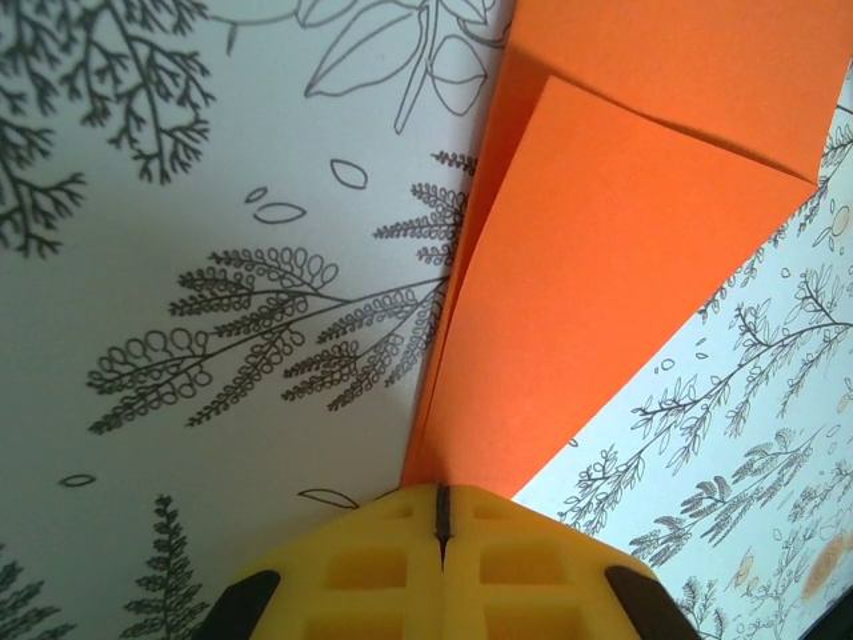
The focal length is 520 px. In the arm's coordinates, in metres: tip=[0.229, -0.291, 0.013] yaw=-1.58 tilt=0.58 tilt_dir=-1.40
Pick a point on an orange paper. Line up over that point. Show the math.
Orange paper: at (741, 76)
Where the gripper would land: (436, 505)
Error right in the picture ≈ 0.068 m
Error up in the picture ≈ 0.075 m
Picture right, in the arm's axes = (cos(yaw), sin(yaw)) = (cos(-1.58), sin(-1.58)) = (-0.009, -1.000)
Picture up, in the arm's axes = (-sin(yaw), cos(yaw)) = (1.000, -0.009)
Move = error right × picture right + error up × picture up = 0.068 × (-0.009, -1.000) + 0.075 × (1.000, -0.009) = (0.074, -0.069) m
New position = tip + move = (0.229, -0.291) + (0.074, -0.069) = (0.303, -0.360) m
Length of the move = √(0.074² + (-0.069)²) = 0.101 m
Already lined up (within 0.02 m)? 0.101 ≥ 0.02, so no
